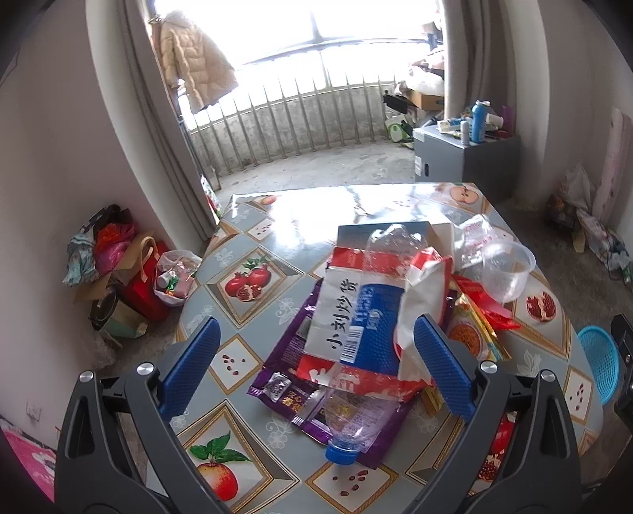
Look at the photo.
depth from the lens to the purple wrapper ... 23.3 cm
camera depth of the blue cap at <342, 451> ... 16.8 cm
